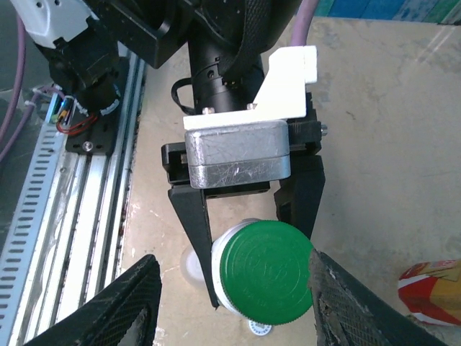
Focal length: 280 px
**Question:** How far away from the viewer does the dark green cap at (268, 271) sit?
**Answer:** 0.108 m

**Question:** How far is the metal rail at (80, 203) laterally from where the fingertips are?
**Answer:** 0.222 m to the left

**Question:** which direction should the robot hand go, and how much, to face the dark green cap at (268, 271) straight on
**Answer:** 0.013 m to the right and 0.011 m down

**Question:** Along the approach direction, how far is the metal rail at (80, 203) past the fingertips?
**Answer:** 0.265 m

